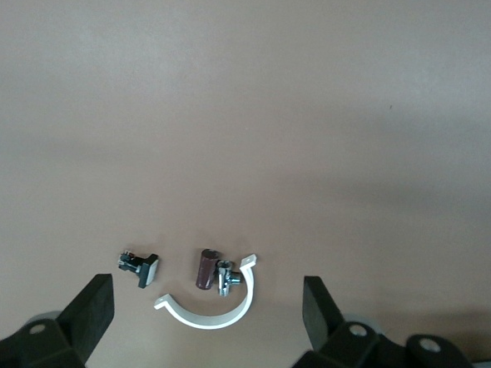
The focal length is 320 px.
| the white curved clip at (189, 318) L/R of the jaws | left |
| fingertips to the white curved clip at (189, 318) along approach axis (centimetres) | 38.2 |
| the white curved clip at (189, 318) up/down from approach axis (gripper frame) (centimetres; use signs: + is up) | -23.0 |
